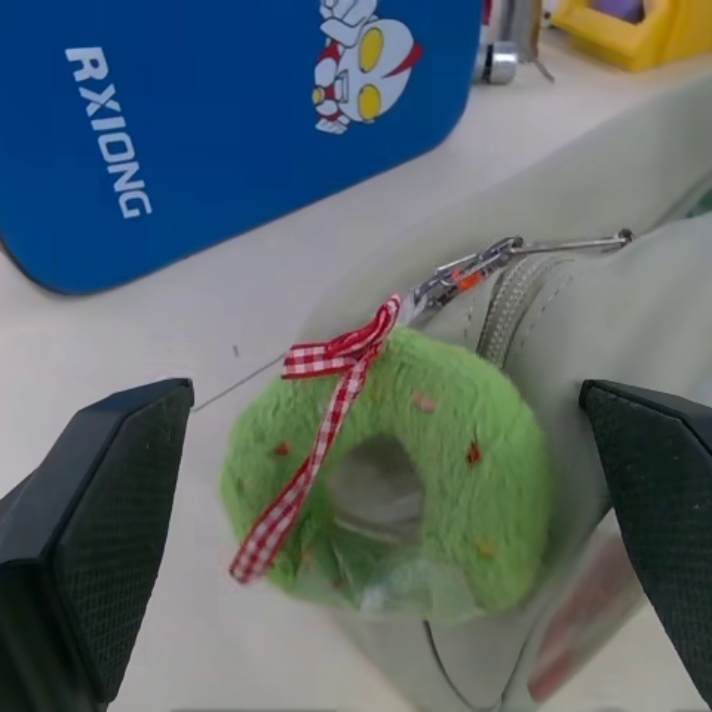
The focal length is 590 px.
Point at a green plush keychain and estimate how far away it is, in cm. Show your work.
Location: (384, 381)
Edge pixels: (232, 434), (550, 477)
Size in pixels = √((550 - 232)² + (477 - 434)²) = 321 px
Actual size ≈ 5.9 cm
Distance from the camera = focal length · actual size / size in pixels = 590 · 5.9 / 321 = 10.8 cm
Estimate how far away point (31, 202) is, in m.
0.299
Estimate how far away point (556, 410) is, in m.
0.101
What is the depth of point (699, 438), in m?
0.072
